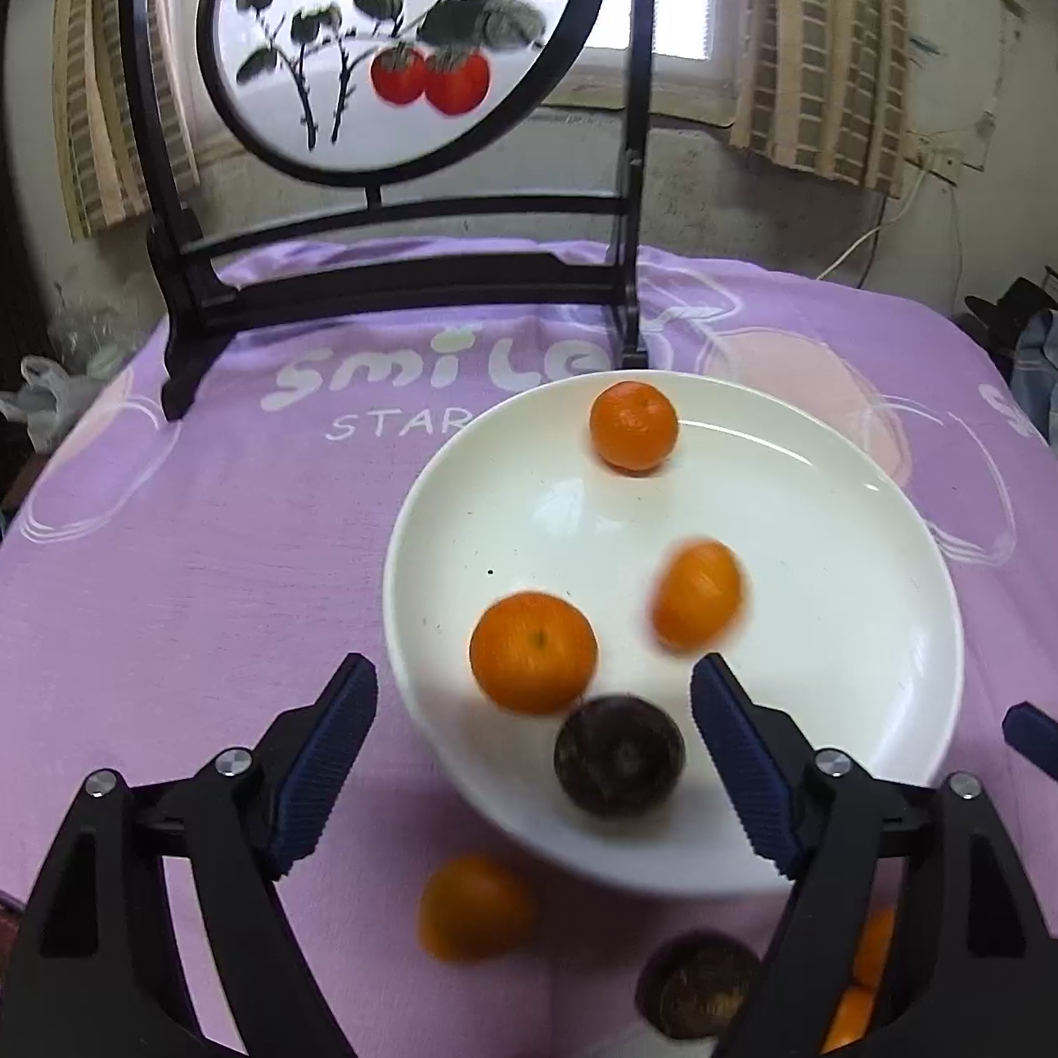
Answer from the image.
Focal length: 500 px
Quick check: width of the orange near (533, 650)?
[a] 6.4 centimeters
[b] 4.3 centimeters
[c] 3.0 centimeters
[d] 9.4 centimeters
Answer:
b
